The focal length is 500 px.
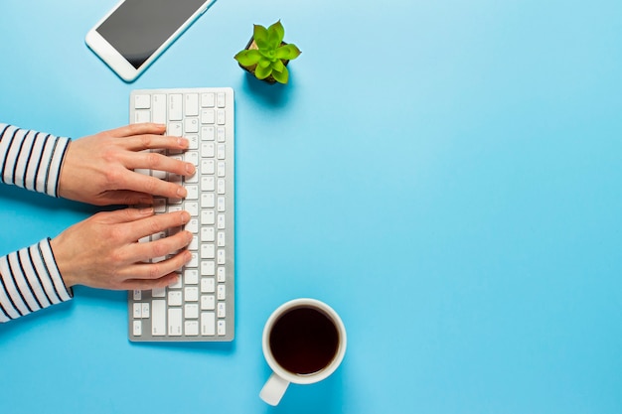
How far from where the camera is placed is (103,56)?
2.48 feet

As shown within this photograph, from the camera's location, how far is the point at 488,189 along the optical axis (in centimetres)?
78

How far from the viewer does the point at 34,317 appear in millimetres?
757

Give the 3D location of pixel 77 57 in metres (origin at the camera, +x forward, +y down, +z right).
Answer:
(0.77, -0.23, -0.36)

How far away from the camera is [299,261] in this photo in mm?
762

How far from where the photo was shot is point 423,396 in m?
0.76

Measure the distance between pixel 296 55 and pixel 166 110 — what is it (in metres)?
0.21

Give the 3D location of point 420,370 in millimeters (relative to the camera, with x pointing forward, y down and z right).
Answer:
(762, 250, 167)

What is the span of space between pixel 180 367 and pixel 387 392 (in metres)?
0.32

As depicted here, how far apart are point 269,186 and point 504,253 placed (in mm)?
378

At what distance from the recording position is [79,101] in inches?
30.3

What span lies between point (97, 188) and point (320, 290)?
356mm

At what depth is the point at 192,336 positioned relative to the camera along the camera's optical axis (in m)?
0.73

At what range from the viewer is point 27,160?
2.33 ft

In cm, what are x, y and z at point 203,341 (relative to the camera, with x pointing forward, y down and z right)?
(74, 20, -16)

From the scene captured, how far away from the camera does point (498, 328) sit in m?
0.77

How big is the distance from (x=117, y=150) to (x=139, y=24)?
201 mm

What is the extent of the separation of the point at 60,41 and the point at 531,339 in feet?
2.81
